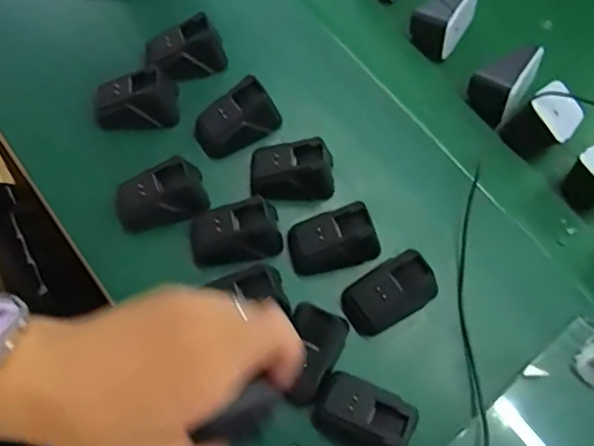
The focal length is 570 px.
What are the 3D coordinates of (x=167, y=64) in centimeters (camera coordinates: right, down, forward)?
(-11.3, -13.8, 49.7)

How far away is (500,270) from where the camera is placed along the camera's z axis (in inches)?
17.82

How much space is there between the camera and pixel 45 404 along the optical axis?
0.265 metres

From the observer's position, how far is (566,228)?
489 millimetres

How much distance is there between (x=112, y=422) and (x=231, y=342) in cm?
6.6

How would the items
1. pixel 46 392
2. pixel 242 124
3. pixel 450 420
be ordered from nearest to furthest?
pixel 46 392 < pixel 450 420 < pixel 242 124

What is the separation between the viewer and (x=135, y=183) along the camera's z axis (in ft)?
1.467

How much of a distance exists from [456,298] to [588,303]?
0.104 metres

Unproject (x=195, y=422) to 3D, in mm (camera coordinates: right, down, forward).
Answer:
(-49, 96, 274)

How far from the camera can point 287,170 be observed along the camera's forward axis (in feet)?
1.502

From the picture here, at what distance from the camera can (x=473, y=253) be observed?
45.9 centimetres

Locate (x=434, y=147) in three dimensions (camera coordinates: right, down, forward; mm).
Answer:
(121, -67, 508)

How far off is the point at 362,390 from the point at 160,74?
0.977 ft

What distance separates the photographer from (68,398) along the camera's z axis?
0.265 meters

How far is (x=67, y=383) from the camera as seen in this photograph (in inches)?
10.44

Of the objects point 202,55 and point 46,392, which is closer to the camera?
point 46,392

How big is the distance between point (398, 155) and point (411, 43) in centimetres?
12.0

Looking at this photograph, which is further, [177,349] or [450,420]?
[450,420]

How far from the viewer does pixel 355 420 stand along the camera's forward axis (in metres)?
0.388

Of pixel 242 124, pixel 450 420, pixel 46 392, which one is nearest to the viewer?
pixel 46 392

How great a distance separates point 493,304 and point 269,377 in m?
0.230

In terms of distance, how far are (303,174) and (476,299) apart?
16.7 cm

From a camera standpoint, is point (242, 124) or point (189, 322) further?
point (242, 124)
